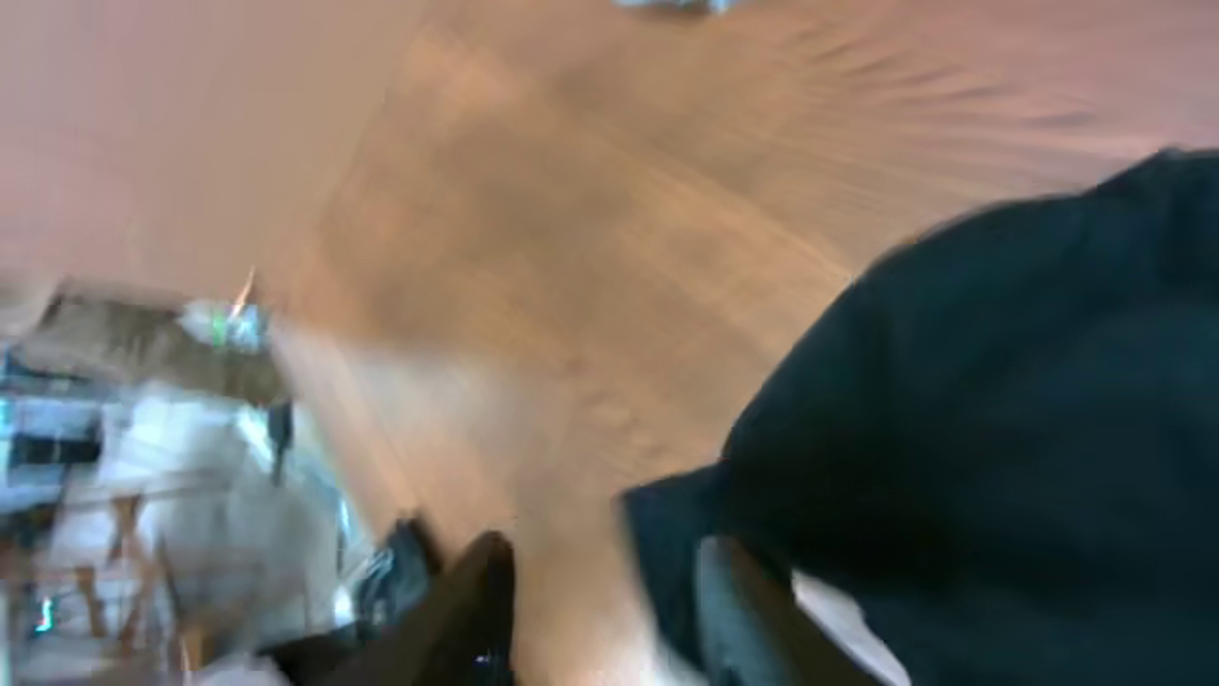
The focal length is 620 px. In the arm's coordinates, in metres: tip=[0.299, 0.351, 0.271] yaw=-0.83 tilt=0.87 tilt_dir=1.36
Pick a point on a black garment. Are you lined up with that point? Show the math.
Black garment: at (991, 420)
Going straight down, the gripper lands at: (911, 515)
Error right in the picture ≈ 0.040 m
Error up in the picture ≈ 0.044 m
Picture right, in the arm's axes = (cos(yaw), sin(yaw)) = (cos(-0.83), sin(-0.83)) = (0.675, -0.738)
Picture up, in the arm's axes = (-sin(yaw), cos(yaw)) = (0.738, 0.675)
Move = error right * picture right + error up * picture up = 0.040 * (0.675, -0.738) + 0.044 * (0.738, 0.675) = (0.059, 0.000) m
Target = tip + move = (0.299, 0.351) + (0.059, 0.000) = (0.358, 0.351) m
Length of the move = sqrt(0.059^2 + 0.000^2) = 0.059 m
Lined up (within 0.02 m)? 0.059 >= 0.02, so no
